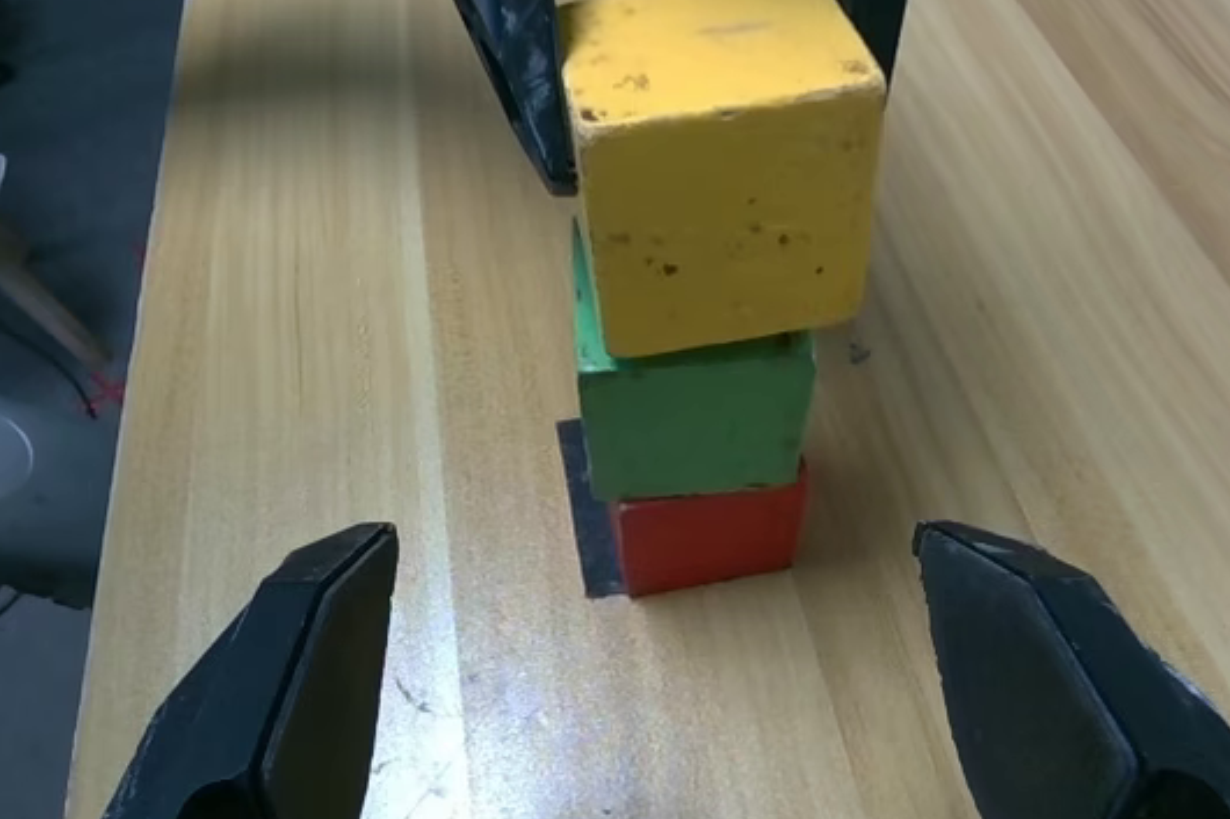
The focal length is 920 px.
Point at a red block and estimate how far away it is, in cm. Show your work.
Pixel: (678, 541)
Edges: (621, 553), (802, 513)
Size in pixels = sqrt((802 - 621)^2 + (553 - 513)^2) = 185 px
Real size ≈ 3.9 cm
Distance from the camera = focal length * real size / size in pixels = 920 * 3.9 / 185 = 19.4 cm
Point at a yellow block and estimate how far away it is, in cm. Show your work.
Pixel: (725, 91)
Edges: (580, 179), (878, 136)
Size in pixels = sqrt((878 - 580)^2 + (179 - 136)^2) = 301 px
Real size ≈ 3.9 cm
Distance from the camera = focal length * real size / size in pixels = 920 * 3.9 / 301 = 11.9 cm
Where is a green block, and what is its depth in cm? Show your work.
Pixel: (695, 421)
Edges: (579, 363), (813, 356)
Size in pixels = sqrt((813 - 579)^2 + (363 - 356)^2) = 234 px
Real size ≈ 3.8 cm
Distance from the camera = focal length * real size / size in pixels = 920 * 3.8 / 234 = 14.9 cm
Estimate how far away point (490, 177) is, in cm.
29.6
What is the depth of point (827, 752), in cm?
18.9
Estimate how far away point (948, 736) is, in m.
0.188
